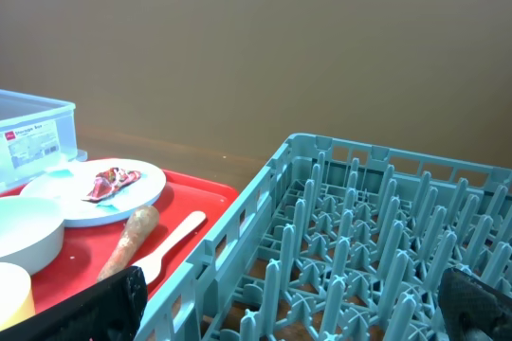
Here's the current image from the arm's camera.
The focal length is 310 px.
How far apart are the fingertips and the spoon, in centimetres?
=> 29.5 centimetres
